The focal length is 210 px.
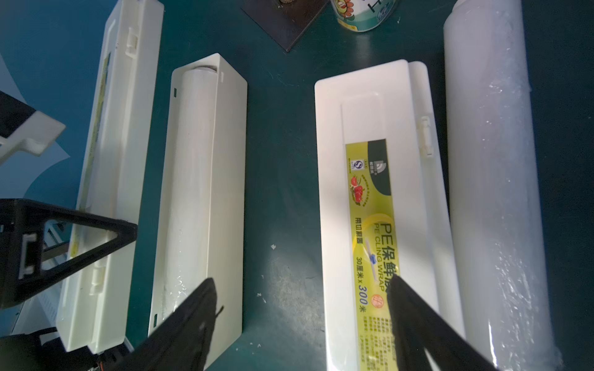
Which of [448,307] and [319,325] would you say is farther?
[319,325]

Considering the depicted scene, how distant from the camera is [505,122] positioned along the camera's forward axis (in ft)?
0.518

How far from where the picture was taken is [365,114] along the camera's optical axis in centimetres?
16.3

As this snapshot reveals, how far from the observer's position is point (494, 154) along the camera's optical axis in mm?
157

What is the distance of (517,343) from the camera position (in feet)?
0.452

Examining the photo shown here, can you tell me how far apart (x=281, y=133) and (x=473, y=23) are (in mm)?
219

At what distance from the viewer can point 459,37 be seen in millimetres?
185

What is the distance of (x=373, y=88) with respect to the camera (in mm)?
164

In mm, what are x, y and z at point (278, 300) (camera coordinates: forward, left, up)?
(260, 24, -145)

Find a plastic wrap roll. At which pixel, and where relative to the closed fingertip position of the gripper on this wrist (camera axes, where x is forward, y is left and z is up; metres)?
[193, 179], offset (0.156, 0.126, 0.047)

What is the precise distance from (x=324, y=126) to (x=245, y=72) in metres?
0.228

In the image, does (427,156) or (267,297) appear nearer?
(427,156)

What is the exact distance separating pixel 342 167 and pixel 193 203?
18.3 centimetres

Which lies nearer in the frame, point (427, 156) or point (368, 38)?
point (427, 156)

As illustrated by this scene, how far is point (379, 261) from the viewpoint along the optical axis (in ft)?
0.475

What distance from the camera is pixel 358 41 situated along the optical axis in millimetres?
270

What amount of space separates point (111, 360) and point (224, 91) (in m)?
0.442

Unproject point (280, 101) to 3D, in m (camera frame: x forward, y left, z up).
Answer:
(0.303, 0.025, 0.101)
